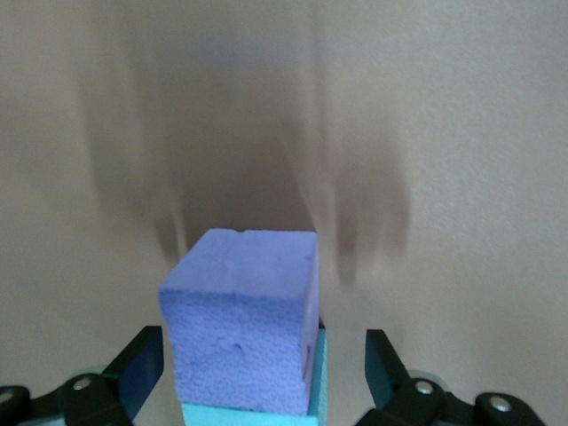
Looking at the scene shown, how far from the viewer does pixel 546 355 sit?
0.562ft

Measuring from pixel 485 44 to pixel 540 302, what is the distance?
120 mm

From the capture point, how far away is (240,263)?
0.144 m

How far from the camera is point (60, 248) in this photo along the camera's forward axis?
0.212 metres

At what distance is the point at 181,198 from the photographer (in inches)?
7.20

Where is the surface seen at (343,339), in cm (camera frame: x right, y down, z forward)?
(3.2, 6.9, 19.3)

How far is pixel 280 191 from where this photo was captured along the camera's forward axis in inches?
6.70

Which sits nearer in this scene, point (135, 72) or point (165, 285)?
point (165, 285)

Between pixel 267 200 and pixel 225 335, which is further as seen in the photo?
pixel 267 200

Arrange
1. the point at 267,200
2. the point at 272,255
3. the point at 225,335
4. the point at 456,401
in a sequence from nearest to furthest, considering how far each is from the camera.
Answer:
the point at 456,401, the point at 225,335, the point at 272,255, the point at 267,200

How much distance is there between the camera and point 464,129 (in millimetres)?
145

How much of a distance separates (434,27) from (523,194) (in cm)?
8.0

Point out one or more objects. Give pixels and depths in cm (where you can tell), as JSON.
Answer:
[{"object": "purple block", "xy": [244, 311], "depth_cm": 12.4}, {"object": "blue block", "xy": [265, 415]}]

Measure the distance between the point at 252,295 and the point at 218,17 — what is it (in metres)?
0.120

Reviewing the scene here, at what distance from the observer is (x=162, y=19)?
154 mm

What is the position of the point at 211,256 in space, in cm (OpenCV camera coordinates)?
(-3.3, 1.7, 15.0)

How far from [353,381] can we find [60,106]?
0.222 m

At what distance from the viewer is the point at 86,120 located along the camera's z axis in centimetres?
17.9
